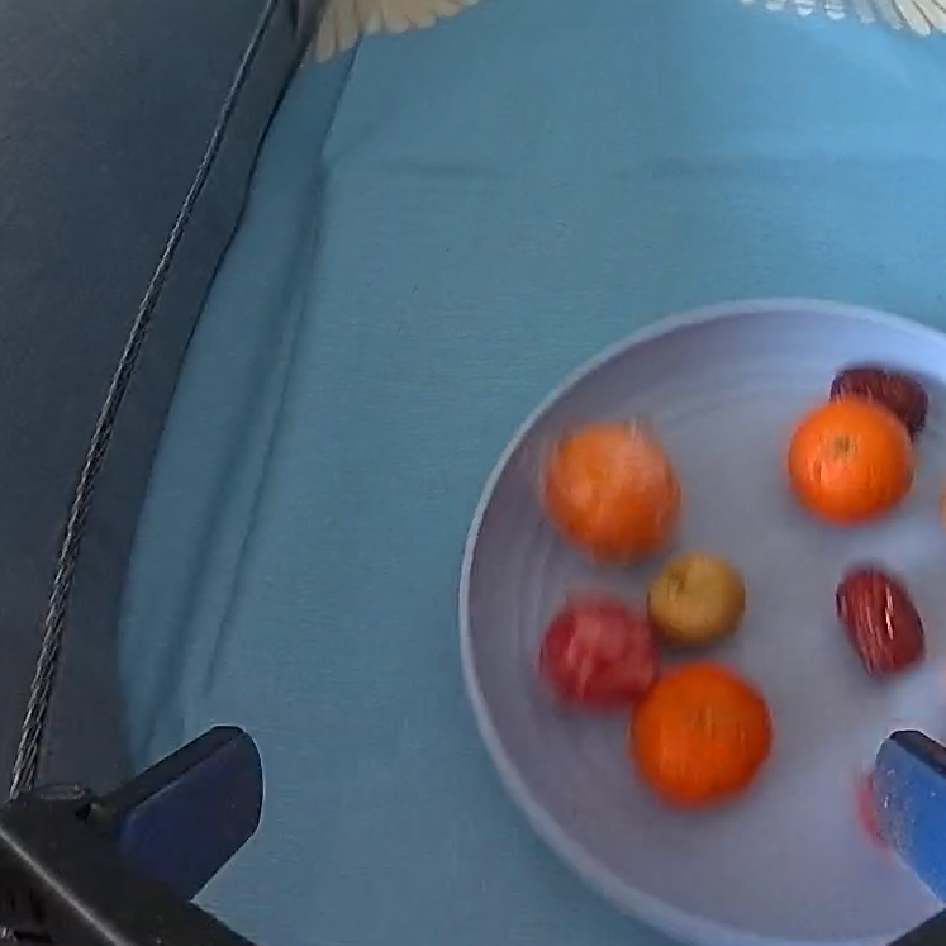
To place a cup beside the red date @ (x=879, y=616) on the side away from the plastic-wrapped red fruit @ (x=598, y=656), should it go right or left of the red date in the image?
Answer:
right
If a robot misplaced the plastic-wrapped red fruit @ (x=598, y=656) onto the red date's location, which direction in the image fixes it, right or left?
Answer:
left
To tow the plate @ (x=774, y=879) closer to the centre of the photo, which side of it should the rope be tied to, left or right?
Answer:
left
